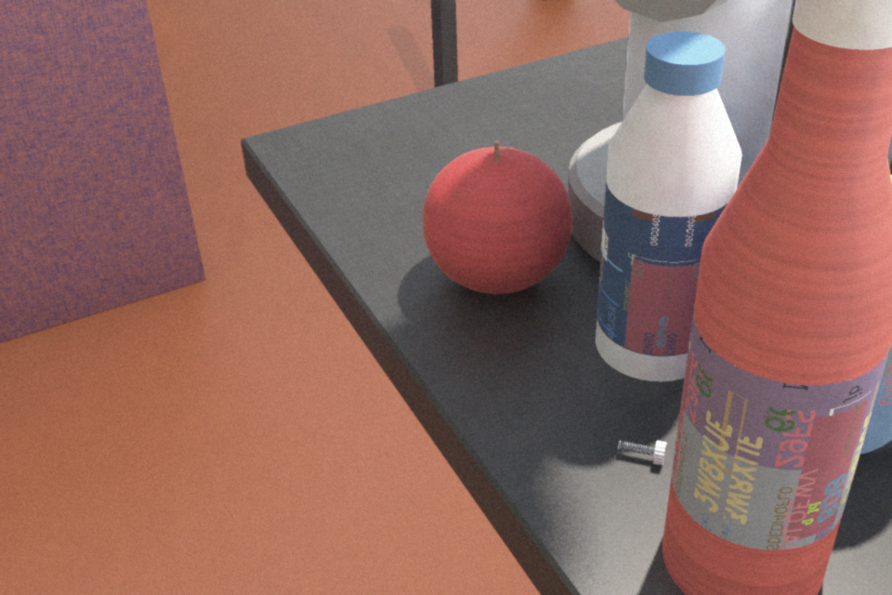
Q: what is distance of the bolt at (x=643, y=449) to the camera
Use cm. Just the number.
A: 44.9
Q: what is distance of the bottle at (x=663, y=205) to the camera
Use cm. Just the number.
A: 43.3
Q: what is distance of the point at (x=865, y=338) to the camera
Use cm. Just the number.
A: 31.0
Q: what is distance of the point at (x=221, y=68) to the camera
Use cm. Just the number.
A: 259.7
